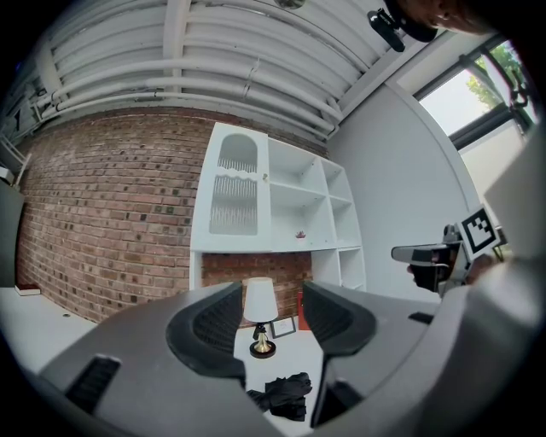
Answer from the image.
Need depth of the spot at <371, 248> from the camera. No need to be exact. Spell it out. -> Ninety-nine centimetres
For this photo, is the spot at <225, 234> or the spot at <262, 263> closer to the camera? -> The spot at <225, 234>
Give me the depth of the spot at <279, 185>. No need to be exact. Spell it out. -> Sixty-four centimetres
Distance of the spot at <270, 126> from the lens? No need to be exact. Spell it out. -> One hundred twenty-five centimetres
